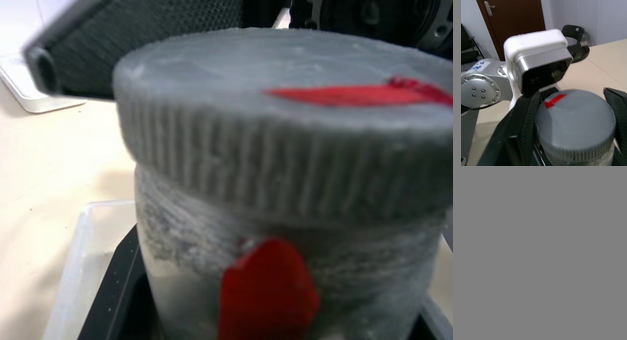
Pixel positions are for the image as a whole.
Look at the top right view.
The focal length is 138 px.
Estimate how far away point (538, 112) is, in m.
0.09
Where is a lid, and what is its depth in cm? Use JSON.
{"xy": [575, 117], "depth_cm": 7.4}
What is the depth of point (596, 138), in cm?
6.5
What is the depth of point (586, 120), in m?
0.07
